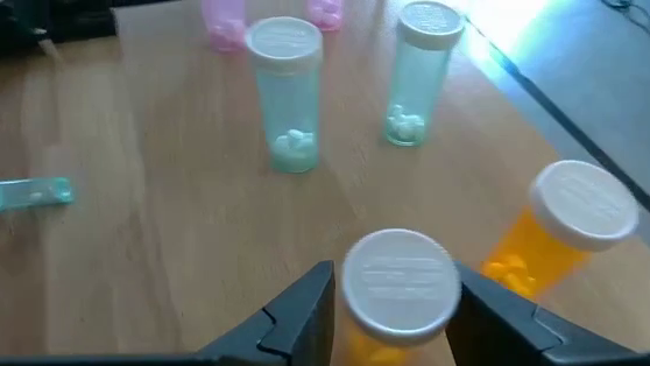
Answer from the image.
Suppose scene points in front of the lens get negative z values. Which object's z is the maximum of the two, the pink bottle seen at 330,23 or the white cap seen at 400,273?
The white cap
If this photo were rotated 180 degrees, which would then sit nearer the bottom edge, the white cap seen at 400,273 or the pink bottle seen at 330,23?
The pink bottle
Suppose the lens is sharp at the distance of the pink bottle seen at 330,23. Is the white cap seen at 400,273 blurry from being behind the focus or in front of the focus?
In front of the focus
